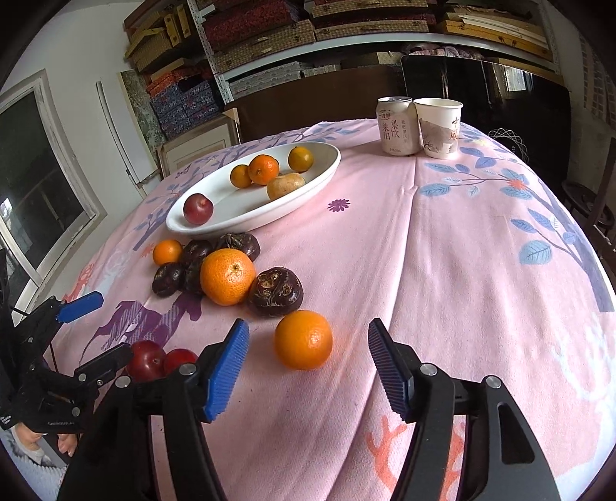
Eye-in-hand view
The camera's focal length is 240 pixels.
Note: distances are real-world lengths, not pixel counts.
From the spot at pixel <160, 263> to the spot at pixel <380, 252> it is 24.0 centimetres.
From the spot at pixel <240, 178> to the spot at pixel <191, 216> it is 9.8 centimetres.
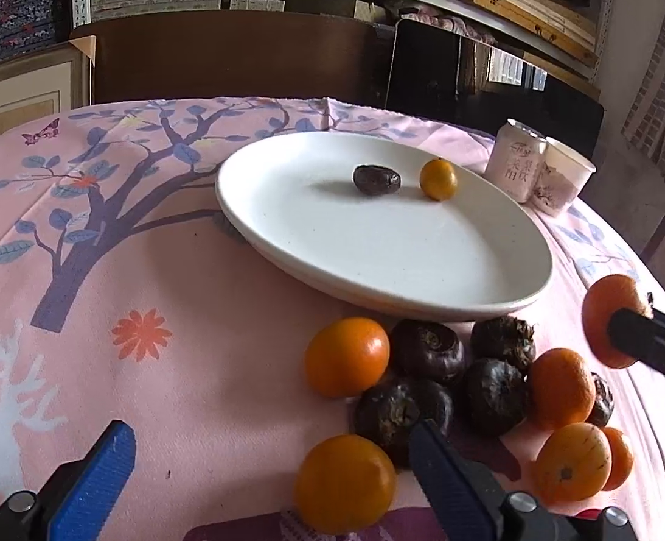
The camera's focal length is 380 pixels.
From the spot at pixel <156, 230> to the spot at pixel <61, 335> it is 10.2 centimetres.
From the spot at pixel <183, 282> to the spot at pixel <545, 360> it is 20.8 centimetres.
